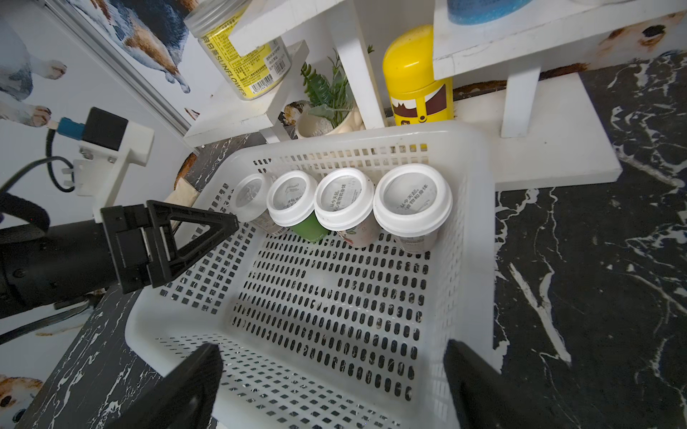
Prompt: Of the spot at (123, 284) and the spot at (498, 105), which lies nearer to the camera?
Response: the spot at (123, 284)

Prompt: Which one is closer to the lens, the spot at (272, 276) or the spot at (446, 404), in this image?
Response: the spot at (446, 404)

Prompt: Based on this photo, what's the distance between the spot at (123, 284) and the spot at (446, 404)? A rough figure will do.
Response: about 25 cm

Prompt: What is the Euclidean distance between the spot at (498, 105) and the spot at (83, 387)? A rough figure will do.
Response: about 76 cm

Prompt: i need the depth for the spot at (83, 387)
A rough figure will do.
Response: about 40 cm

